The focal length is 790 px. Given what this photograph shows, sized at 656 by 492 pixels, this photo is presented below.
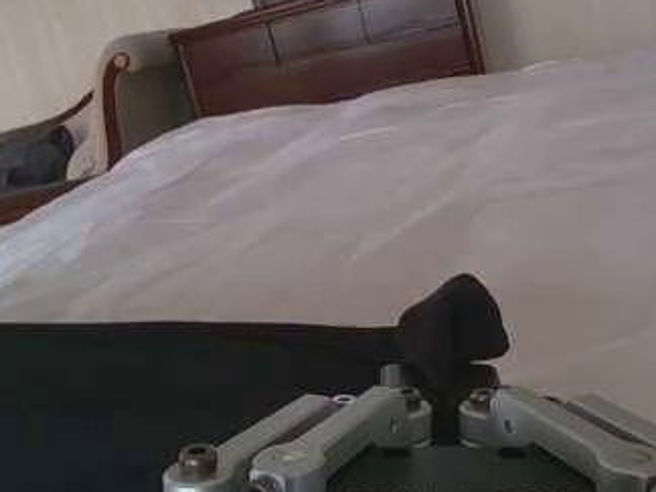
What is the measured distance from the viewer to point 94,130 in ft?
10.814

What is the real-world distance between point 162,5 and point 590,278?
3.447 meters

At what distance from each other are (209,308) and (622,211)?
0.259 meters

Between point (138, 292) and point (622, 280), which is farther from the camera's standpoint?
point (138, 292)

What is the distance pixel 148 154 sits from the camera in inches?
53.33

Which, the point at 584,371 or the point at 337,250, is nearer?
the point at 584,371

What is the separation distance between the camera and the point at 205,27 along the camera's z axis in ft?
9.973

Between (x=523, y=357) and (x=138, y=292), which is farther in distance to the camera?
(x=138, y=292)

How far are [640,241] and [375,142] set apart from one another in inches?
19.22

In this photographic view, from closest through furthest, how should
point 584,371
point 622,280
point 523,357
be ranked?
point 584,371 < point 523,357 < point 622,280

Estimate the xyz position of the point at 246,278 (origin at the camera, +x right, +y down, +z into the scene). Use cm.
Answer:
(-5.3, 2.1, 53.1)

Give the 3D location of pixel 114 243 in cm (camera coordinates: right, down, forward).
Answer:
(-18.9, -0.3, 72.7)

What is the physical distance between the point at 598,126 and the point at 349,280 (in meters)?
0.302

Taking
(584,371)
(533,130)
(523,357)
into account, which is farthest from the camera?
(533,130)

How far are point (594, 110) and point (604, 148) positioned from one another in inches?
5.26

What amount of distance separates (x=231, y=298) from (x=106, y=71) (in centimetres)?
258.3

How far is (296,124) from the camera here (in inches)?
48.56

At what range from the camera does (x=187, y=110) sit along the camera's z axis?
11.278ft

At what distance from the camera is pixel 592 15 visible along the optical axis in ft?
10.337

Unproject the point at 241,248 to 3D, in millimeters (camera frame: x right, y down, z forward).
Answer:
(-63, 1, 604)

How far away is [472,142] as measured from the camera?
2.439 ft

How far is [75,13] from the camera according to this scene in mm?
3656

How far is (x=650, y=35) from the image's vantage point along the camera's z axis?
3.104 metres
